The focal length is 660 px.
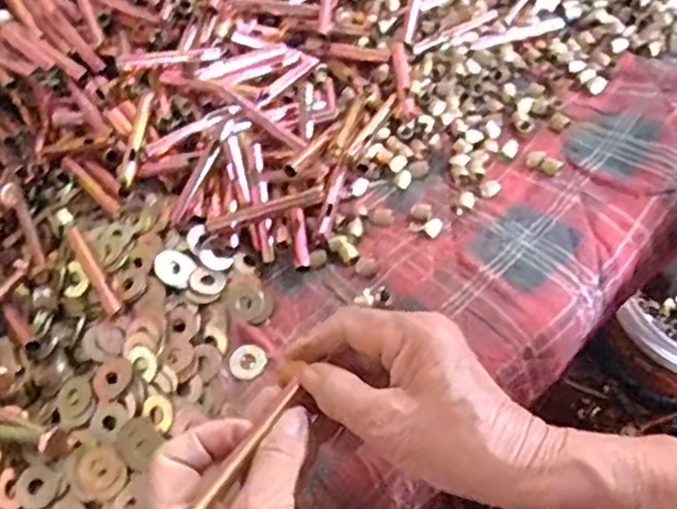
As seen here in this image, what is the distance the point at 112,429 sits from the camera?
411mm

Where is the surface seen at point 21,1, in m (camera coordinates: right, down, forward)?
(-0.279, -0.222, 0.581)

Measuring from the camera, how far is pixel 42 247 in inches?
19.75

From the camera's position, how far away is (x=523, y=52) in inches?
21.91

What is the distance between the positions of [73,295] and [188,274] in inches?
3.21

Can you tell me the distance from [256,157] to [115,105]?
5.77 inches

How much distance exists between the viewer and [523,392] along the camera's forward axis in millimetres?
442

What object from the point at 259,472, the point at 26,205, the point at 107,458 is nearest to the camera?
the point at 259,472

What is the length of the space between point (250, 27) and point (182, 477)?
0.420 metres

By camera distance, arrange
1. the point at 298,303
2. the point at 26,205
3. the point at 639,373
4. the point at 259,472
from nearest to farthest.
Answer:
the point at 259,472
the point at 298,303
the point at 26,205
the point at 639,373

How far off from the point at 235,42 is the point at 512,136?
24.9cm

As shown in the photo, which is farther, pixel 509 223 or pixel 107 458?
pixel 509 223

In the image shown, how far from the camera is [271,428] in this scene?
0.316m

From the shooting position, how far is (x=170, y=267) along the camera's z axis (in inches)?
18.15

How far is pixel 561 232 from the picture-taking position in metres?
0.451

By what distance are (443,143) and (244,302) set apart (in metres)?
0.198

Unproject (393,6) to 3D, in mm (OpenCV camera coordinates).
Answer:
(49, -218, 581)

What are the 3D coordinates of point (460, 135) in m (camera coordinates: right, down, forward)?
(0.096, -0.093, 0.517)

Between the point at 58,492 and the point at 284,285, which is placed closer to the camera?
the point at 58,492

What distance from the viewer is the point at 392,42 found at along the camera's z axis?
1.862 ft

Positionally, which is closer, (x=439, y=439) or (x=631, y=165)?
(x=439, y=439)

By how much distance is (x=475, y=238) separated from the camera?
0.465 meters

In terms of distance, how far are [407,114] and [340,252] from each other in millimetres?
128
